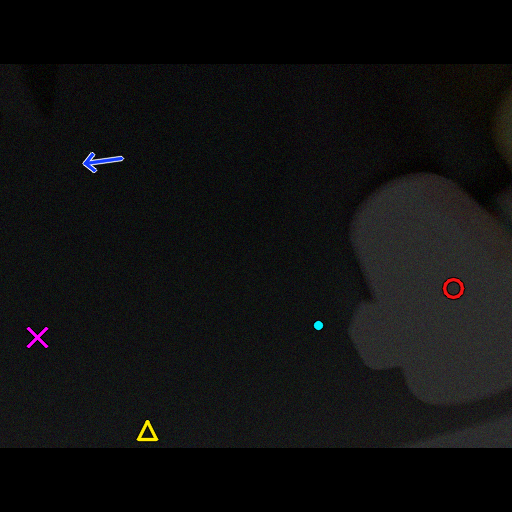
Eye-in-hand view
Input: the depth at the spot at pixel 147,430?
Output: Its depth is about 0.354 metres.
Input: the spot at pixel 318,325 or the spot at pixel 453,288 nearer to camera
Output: The spot at pixel 453,288 is closest.
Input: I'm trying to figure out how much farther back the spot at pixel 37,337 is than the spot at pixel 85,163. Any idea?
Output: Roughly 0.057 metres.
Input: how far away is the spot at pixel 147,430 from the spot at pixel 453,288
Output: About 0.205 metres.
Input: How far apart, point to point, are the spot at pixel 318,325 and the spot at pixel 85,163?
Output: My estimate is 0.154 metres.
